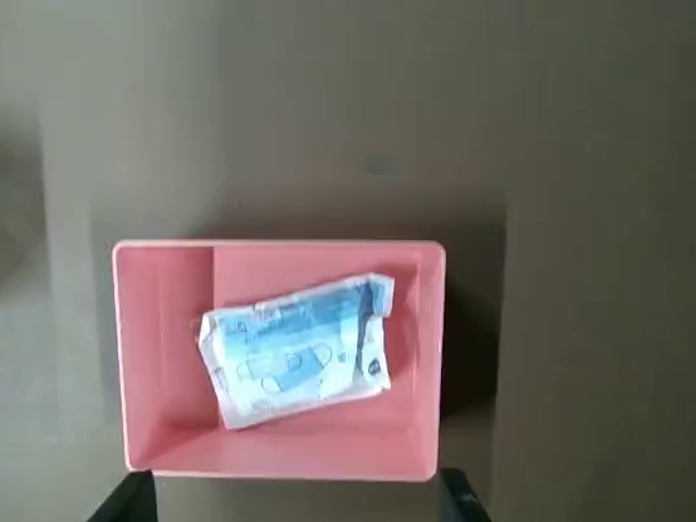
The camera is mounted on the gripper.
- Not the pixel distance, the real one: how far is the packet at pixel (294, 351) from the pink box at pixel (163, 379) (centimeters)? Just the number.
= 16
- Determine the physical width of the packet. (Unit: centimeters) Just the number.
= 13
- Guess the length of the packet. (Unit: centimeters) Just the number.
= 21
